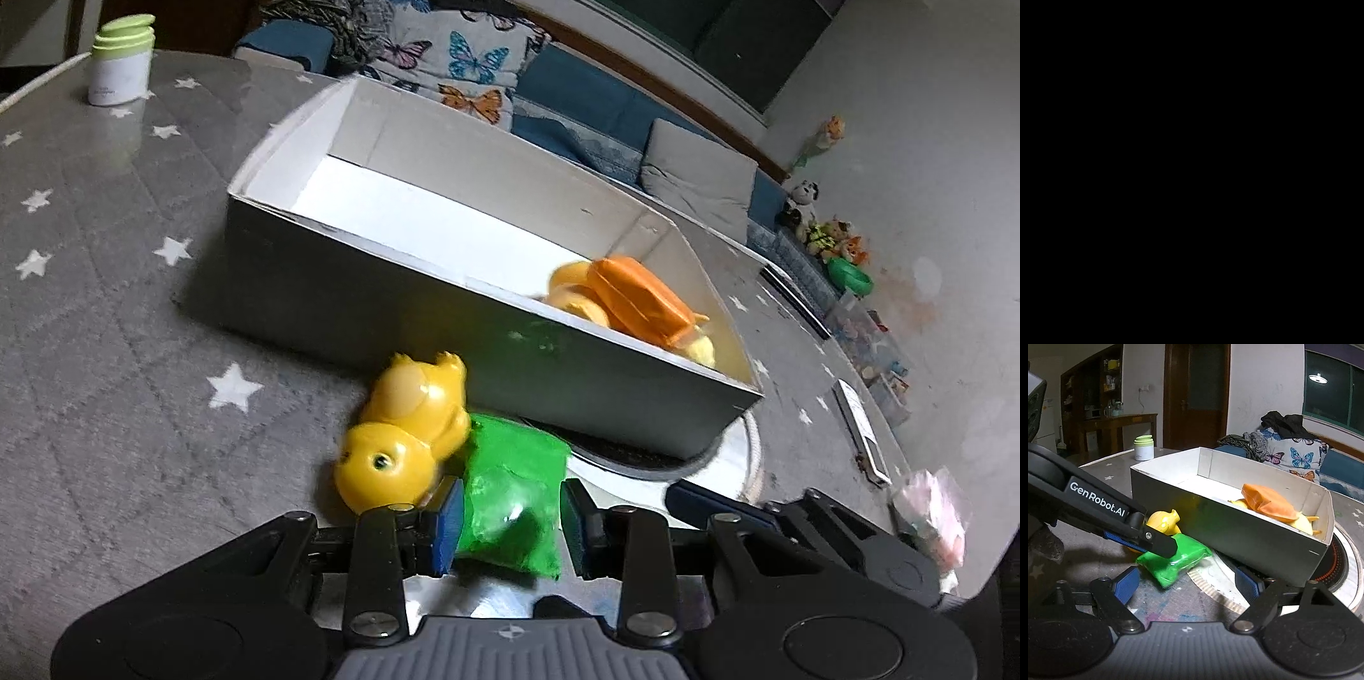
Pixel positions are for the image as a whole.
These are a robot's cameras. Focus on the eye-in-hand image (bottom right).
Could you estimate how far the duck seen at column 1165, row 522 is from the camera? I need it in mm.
225 millimetres.
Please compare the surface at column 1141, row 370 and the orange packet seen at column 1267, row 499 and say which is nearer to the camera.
The orange packet seen at column 1267, row 499.
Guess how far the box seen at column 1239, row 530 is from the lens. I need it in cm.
20.4 centimetres.
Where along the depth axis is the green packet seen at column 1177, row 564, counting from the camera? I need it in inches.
7.2 inches.
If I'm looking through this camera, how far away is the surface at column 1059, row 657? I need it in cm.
3.1 centimetres.
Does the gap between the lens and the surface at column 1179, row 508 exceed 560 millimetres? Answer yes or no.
No.
